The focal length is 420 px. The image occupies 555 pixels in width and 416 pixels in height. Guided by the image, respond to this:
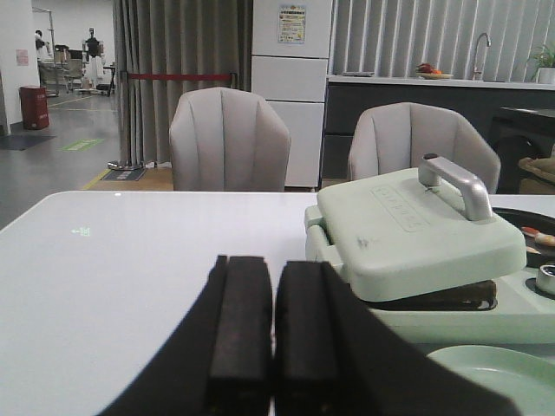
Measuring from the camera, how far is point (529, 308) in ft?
1.338

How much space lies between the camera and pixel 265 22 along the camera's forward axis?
3157mm

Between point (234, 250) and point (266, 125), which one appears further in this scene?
point (266, 125)

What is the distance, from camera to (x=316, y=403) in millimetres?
77

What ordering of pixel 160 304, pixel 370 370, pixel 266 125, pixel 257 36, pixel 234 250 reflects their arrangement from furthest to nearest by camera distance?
pixel 257 36 → pixel 266 125 → pixel 234 250 → pixel 160 304 → pixel 370 370

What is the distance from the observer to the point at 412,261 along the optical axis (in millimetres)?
389

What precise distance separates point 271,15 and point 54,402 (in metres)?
3.150

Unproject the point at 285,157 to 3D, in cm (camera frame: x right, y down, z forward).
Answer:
(3.1, -12.9, 173.4)

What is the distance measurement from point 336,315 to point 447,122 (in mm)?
1471

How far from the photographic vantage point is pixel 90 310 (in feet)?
1.558

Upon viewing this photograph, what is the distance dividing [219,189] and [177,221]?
1048mm

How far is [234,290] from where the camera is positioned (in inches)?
3.80

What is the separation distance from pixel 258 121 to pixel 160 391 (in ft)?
5.656

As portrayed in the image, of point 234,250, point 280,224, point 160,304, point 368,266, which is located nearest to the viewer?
point 368,266

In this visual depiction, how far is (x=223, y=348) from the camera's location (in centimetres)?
7.8

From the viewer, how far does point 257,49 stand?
321.2cm

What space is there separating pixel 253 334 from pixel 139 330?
0.404 meters

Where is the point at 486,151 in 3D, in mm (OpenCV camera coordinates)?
(651, -118, 1342)

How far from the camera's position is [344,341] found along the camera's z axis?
7.7cm

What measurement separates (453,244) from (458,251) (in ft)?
0.034

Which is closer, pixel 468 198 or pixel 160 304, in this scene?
pixel 468 198

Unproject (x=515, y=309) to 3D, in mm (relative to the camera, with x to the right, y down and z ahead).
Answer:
(225, 115, 407)

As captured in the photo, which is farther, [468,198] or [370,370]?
[468,198]
